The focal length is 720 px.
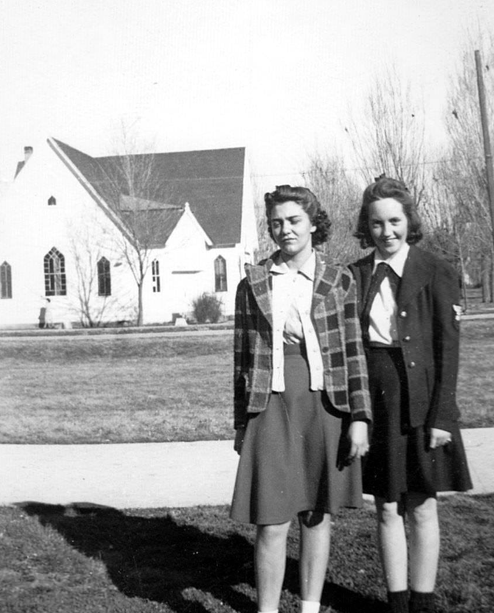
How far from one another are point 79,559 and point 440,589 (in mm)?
1921

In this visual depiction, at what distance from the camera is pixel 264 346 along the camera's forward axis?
283 centimetres

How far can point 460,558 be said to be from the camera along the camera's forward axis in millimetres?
3762

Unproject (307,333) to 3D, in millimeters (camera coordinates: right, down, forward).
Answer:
(240, 107, 2815)

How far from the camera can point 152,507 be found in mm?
4717

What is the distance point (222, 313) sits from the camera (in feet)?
73.6

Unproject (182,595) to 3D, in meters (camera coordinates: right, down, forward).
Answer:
(-0.32, 1.41, 3.46)

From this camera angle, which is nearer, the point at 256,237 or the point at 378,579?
the point at 378,579

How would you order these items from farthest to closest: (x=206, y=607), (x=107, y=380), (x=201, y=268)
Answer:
1. (x=201, y=268)
2. (x=107, y=380)
3. (x=206, y=607)

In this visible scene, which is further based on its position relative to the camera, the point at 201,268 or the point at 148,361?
the point at 201,268

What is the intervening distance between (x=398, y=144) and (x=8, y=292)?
15.1m

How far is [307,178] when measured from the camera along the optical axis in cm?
1964

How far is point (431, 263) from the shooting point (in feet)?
9.52

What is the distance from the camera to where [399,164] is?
662 inches

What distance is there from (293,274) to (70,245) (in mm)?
21662

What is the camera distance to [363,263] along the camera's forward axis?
3076 mm

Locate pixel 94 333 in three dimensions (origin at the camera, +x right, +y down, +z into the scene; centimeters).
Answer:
(-372, 66, 1753)

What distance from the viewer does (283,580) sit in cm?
369

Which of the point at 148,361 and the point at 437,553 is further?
the point at 148,361

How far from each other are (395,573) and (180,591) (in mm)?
1158

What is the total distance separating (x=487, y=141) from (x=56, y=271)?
625 inches

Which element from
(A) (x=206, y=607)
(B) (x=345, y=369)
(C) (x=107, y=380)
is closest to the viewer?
(B) (x=345, y=369)

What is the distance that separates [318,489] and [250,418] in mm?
387
